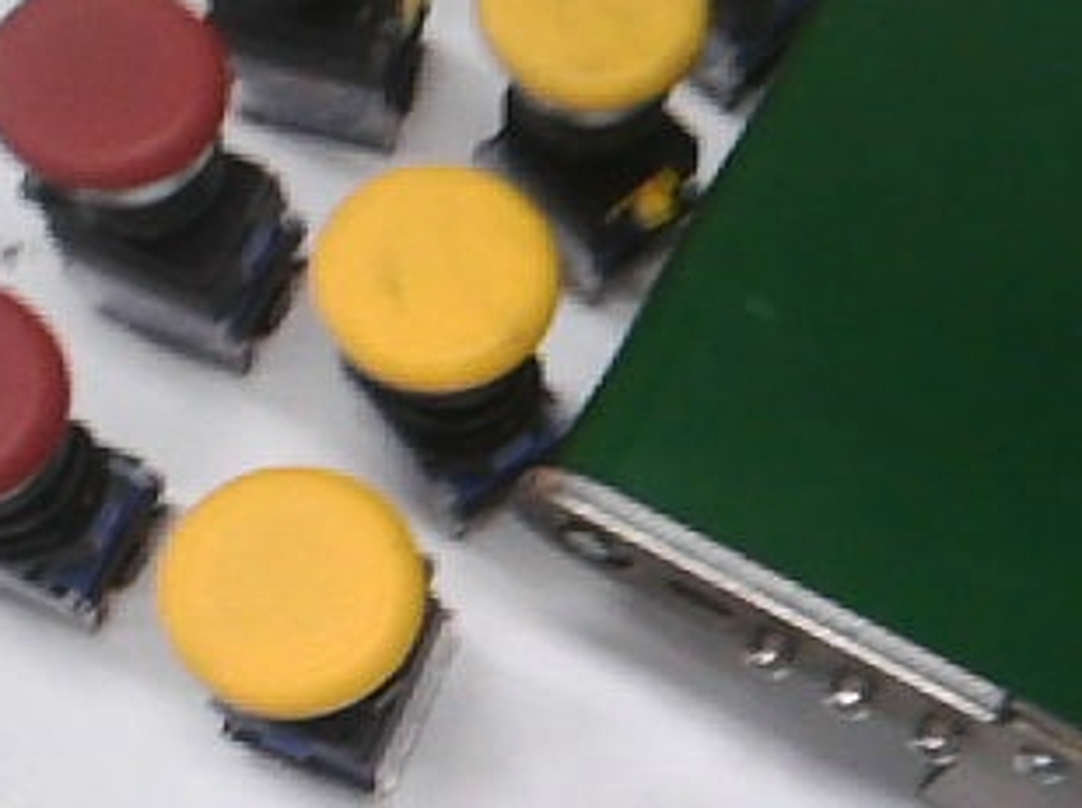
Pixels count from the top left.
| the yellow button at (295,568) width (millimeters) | 37 |
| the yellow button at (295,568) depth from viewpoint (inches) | 9.8 |
